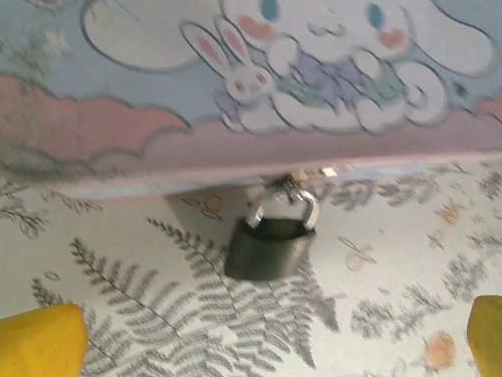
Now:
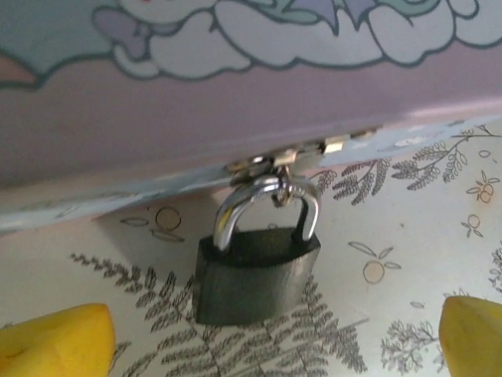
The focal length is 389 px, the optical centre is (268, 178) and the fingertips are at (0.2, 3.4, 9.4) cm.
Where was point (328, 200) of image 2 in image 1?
[327, 205]
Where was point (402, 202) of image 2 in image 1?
[383, 214]
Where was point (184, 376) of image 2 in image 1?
[211, 311]
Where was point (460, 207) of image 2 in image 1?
[429, 224]
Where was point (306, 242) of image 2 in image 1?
[307, 231]
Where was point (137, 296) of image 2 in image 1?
[187, 253]
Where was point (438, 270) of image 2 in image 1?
[404, 268]
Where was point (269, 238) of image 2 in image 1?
[282, 224]
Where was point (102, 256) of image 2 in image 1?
[167, 222]
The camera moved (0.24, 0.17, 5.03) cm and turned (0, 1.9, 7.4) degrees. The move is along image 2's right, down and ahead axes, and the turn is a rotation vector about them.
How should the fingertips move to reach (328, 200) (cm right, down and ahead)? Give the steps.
Same point in image 1: (327, 205)
Lens distortion: small
With the camera's turn undone = (327, 205) rotated by (0, -1.9, -7.4) degrees = (317, 198)
Shift in x = 317 - 328 = -11 px
Pixels from centre = 317 - 268 = 49 px
Depth = (focal length · move right - pixels from centre · move ahead) / shift = (389 · 0.24 - 49 · 5.03) / (-11) = (93.36 - 246.47) / (-11) = -153.11 / (-11) = 13.9 cm
Right of the camera = (x - centre x) · depth / focal length = (328 - 268) · 13.9 / 389 = 2.1 cm
Down from the camera = (y - centre y) · depth / focal length = (200 - 178) · 13.9 / 389 = 0.8 cm
From the fingertips = (right, down, depth) - fingertips = (2.1, 0.8, 13.9) - (0.2, 3.4, 9.4) = (1.9, -2.6, 4.5) cm
Would the fingertips close on that exact spot? no
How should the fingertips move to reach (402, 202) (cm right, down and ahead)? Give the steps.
Same point in image 1: (383, 214)
Lens distortion: small
With the camera's turn undone = (383, 214) rotated by (0, -1.9, -7.4) degrees = (373, 200)
Shift in x = 373 - 402 = -29 px
Pixels from centre = 373 - 268 = 105 px
Depth = (focal length · move right - pixels from centre · move ahead) / shift = (389 · 0.24 - 105 · 5.03) / (-29) = (93.36 - 528.15) / (-29) = -434.79 / (-29) = 15.0 cm
Right of the camera = (x - centre x) · depth / focal length = (402 - 268) · 15.0 / 389 = 5.2 cm
Down from the camera = (y - centre y) · depth / focal length = (202 - 178) · 15.0 / 389 = 0.9 cm
From the fingertips = (right, down, depth) - fingertips = (5.2, 0.9, 15.0) - (0.2, 3.4, 9.4) = (5.0, -2.5, 5.6) cm
Would the fingertips close on that exact spot? no
